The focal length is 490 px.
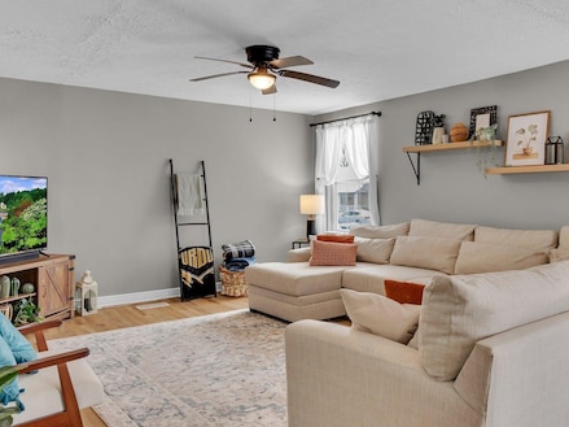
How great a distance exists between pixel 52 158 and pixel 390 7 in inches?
160

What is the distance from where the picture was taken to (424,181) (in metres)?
5.70

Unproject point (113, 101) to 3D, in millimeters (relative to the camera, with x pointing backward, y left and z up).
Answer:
(-5791, 1972, 1297)

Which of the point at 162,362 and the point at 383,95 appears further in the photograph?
the point at 383,95

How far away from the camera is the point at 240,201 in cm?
673

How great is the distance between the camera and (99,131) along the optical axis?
573cm

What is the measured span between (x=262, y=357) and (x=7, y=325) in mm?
1917

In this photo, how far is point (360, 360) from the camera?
210cm

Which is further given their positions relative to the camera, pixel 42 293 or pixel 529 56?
pixel 42 293

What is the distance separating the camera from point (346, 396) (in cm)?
217

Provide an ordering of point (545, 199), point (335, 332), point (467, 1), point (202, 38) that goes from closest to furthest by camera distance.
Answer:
point (335, 332), point (467, 1), point (202, 38), point (545, 199)

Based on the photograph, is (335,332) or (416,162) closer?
(335,332)

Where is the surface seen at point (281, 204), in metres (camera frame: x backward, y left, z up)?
(-7.08, 0.03, 0.14)

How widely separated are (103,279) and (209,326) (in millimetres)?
1681

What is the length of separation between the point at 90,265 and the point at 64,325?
0.83 m

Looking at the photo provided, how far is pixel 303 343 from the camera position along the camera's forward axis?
2.40 m

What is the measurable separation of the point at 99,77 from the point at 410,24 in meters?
3.26

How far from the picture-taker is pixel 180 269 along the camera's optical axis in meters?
6.05

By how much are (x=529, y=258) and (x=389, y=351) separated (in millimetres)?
2596

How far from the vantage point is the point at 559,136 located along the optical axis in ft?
14.2

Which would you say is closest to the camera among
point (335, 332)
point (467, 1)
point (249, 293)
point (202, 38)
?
point (335, 332)

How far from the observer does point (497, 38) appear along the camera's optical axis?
363cm

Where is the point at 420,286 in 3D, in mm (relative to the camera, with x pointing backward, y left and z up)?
(-2288, -643, -341)
